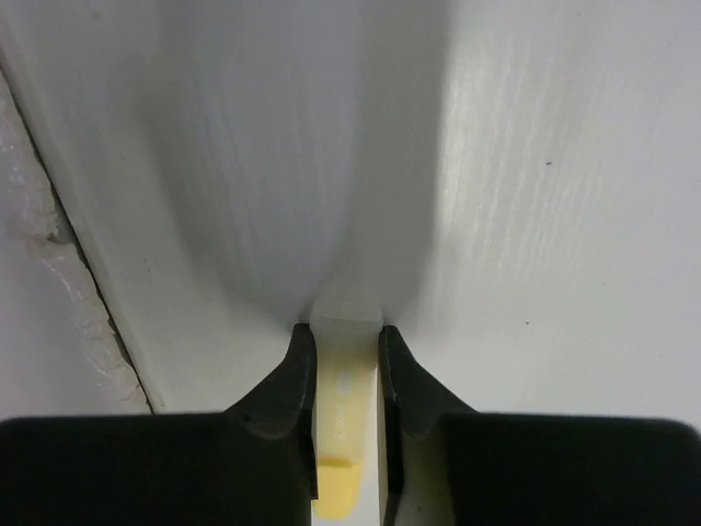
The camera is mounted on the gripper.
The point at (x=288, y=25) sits 0.094 m from the camera.
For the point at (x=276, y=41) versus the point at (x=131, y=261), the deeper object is the point at (x=131, y=261).
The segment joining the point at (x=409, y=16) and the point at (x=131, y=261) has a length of 0.101 m.
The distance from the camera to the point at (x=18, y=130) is 0.104 m.
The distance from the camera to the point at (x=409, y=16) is 0.093 m.
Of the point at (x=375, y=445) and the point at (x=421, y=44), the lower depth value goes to the point at (x=421, y=44).
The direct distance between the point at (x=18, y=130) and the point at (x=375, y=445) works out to 0.157 m.
